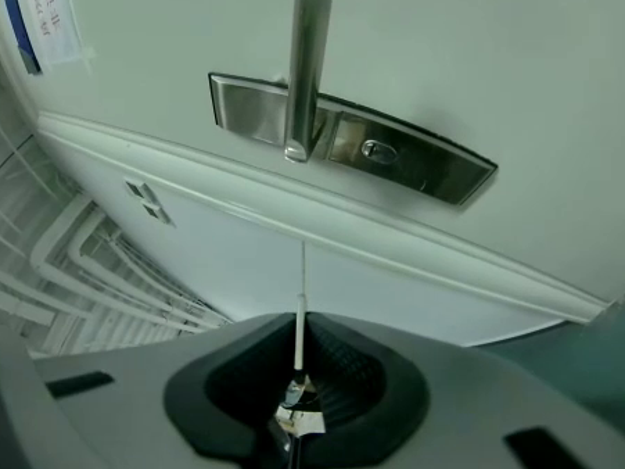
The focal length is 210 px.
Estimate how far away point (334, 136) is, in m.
0.20
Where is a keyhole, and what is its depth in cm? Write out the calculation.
Pixel: (379, 150)
Endpoints: (362, 145), (396, 159)
Size in pixels = sqrt((396 - 362)**2 + (159 - 145)**2) = 37 px
Real size ~ 3.7 cm
Depth = focal length * real size / size in pixels = 210 * 3.7 / 37 = 21.0 cm
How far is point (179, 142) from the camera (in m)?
0.30
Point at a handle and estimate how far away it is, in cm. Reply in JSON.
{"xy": [306, 67], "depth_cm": 11.4}
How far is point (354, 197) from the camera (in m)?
0.28
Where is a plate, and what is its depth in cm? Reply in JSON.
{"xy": [412, 153], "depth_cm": 18.7}
